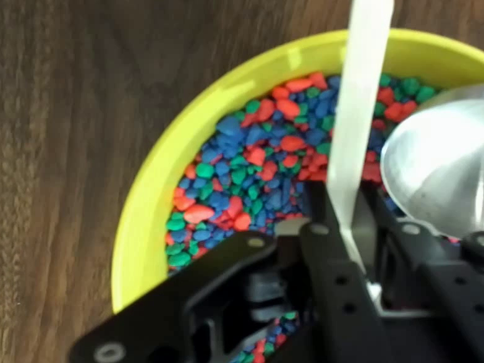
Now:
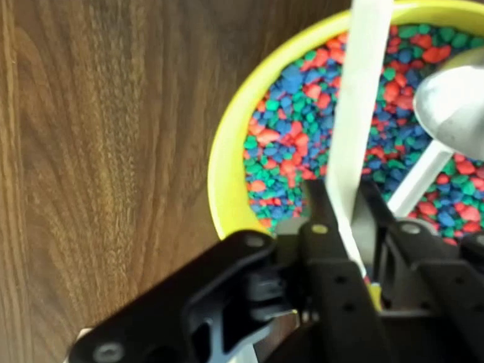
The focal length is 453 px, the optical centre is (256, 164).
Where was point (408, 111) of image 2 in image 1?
[372, 181]
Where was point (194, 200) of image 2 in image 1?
[99, 313]
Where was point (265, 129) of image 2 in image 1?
[195, 203]
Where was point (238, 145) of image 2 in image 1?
[159, 224]
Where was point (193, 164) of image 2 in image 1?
[100, 263]
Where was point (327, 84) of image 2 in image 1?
[273, 148]
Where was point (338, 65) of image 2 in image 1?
[286, 121]
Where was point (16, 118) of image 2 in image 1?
out of view
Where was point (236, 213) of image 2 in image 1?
hidden
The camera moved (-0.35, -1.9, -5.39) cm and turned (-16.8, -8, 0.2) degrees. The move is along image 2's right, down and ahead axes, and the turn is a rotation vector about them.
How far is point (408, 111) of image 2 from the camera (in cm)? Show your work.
Match in image 1: (372, 181)
Lens distortion: small
Corrected for the turn = (372, 181) rotated by (16.8, 8, -0.2) degrees = (448, 42)
Shift in y = 42 − 111 = -69 px
Pixels from centre = 42 − 164 = -122 px
Depth = (focal length × move down − pixels from centre × move ahead) ÷ shift = (453 × (-1.9) − (-122) × (-5.39)) ÷ (-69) = (-860.7 − 657.58) ÷ (-69) = -1518.28 ÷ (-69) = 22.0 cm
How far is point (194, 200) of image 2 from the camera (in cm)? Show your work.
Match in image 1: (99, 313)
Lens distortion: small
Corrected for the turn = (99, 313) rotated by (16.8, 8, -0.2) degrees = (173, 173)
Shift in y = 173 − 200 = -27 px
Pixels from centre = 173 − 164 = 9 px
Depth = (focal length × move down − pixels from centre × move ahead) ÷ shift = (453 × (-1.9) − 9 × (-5.39)) ÷ (-27) = (-860.7 − (-48.51)) ÷ (-27) = -812.19 ÷ (-27) = 30.1 cm
